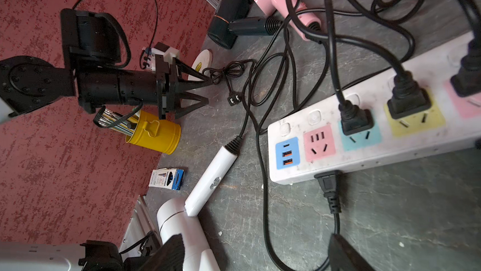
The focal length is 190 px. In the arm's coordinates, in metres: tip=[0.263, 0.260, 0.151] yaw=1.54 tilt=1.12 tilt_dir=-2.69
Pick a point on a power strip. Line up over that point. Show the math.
Power strip: at (443, 129)
Going straight down, the gripper lands at: (354, 245)
Error right in the picture ≈ 0.091 m
Error up in the picture ≈ 0.074 m
Picture right, in the arm's axes = (cos(yaw), sin(yaw)) = (cos(1.54), sin(1.54)) = (0.031, 1.000)
Picture up, in the arm's axes = (-sin(yaw), cos(yaw)) = (-1.000, 0.031)
Move = error right · picture right + error up · picture up = 0.091 · (0.031, 1.000) + 0.074 · (-1.000, 0.031) = (-0.071, 0.093) m
New position = tip + move = (0.263, 0.260) + (-0.071, 0.093) = (0.192, 0.353) m
Length of the move = √((-0.071)² + 0.093²) = 0.117 m
Already lined up (within 0.02 m)? 0.117 ≥ 0.02, so no
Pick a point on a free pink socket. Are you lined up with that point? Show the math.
Free pink socket: at (319, 145)
Going straight down, the gripper lands at: (354, 245)
Error right in the picture ≈ -0.006 m
Error up in the picture ≈ 0.091 m
Picture right, in the arm's axes = (cos(yaw), sin(yaw)) = (cos(1.54), sin(1.54)) = (0.031, 1.000)
Picture up, in the arm's axes = (-sin(yaw), cos(yaw)) = (-1.000, 0.031)
Move = error right · picture right + error up · picture up = -0.006 · (0.031, 1.000) + 0.091 · (-1.000, 0.031) = (-0.091, -0.003) m
New position = tip + move = (0.263, 0.260) + (-0.091, -0.003) = (0.172, 0.257) m
Length of the move = √((-0.091)² + (-0.003)²) = 0.091 m
Lined up (within 0.02 m)? 0.091 ≥ 0.02, so no
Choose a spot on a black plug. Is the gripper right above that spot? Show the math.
Black plug: at (471, 84)
Going straight down, the gripper lands at: (354, 245)
Error right in the picture ≈ 0.112 m
Error up in the picture ≈ 0.095 m
Picture right, in the arm's axes = (cos(yaw), sin(yaw)) = (cos(1.54), sin(1.54)) = (0.031, 1.000)
Picture up, in the arm's axes = (-sin(yaw), cos(yaw)) = (-1.000, 0.031)
Move = error right · picture right + error up · picture up = 0.112 · (0.031, 1.000) + 0.095 · (-1.000, 0.031) = (-0.092, 0.115) m
New position = tip + move = (0.263, 0.260) + (-0.092, 0.115) = (0.171, 0.375) m
Length of the move = √((-0.092)² + 0.115²) = 0.147 m
Lined up (within 0.02 m)? 0.147 ≥ 0.02, so no
